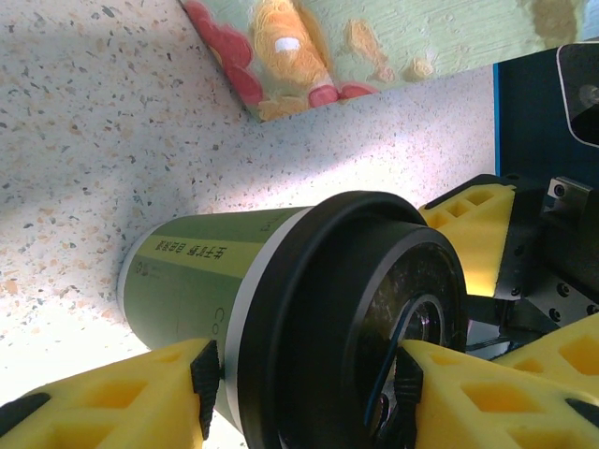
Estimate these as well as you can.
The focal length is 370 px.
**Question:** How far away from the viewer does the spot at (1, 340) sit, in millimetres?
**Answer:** approximately 133 mm

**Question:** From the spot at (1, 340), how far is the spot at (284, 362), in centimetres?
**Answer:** approximately 12.0 cm

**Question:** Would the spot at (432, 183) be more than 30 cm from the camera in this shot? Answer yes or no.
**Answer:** yes

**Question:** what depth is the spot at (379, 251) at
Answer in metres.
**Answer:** approximately 0.085 m

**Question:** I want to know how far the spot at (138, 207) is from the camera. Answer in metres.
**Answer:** approximately 0.167 m

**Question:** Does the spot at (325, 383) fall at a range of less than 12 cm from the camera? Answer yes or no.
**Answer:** yes

